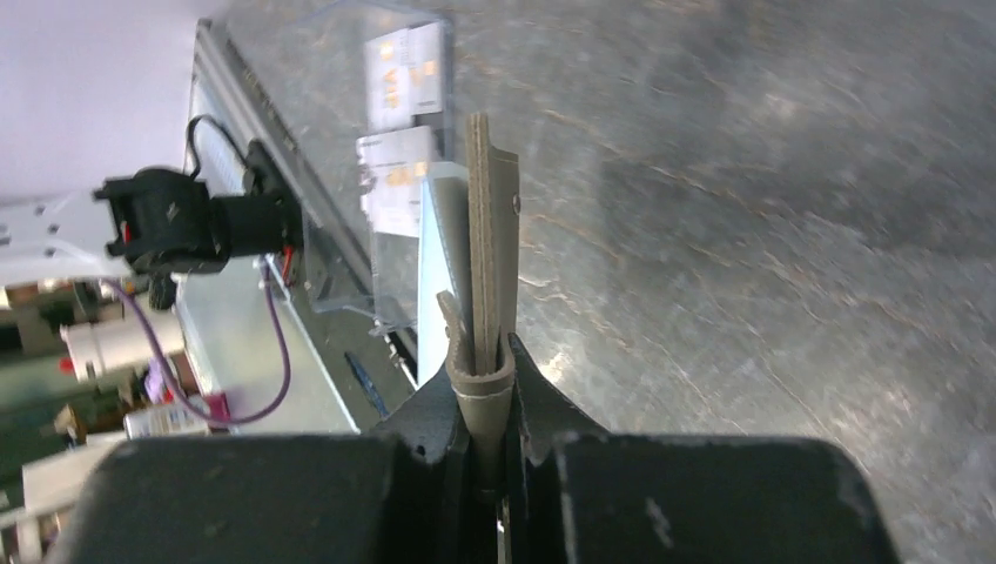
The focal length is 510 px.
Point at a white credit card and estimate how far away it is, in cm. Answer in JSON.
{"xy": [396, 153], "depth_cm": 35.1}
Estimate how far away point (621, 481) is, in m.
0.03
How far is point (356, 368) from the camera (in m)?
0.46
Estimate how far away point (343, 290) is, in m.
0.46
